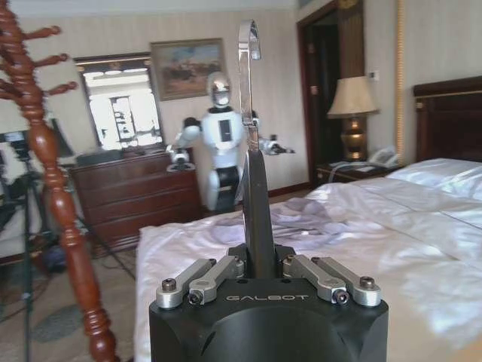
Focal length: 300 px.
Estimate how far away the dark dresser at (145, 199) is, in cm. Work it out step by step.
Real size ≈ 113.7 cm
Opposite edges: (83, 211), (198, 189)
Size in pixels = √((198 − 83)² + (211 − 189)²) = 117 px
Depth = focal length × real size ÷ size in pixels = 300 × 113.7 ÷ 117 = 291.5 cm
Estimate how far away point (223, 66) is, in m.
3.45
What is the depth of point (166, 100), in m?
3.33
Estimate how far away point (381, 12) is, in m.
2.41
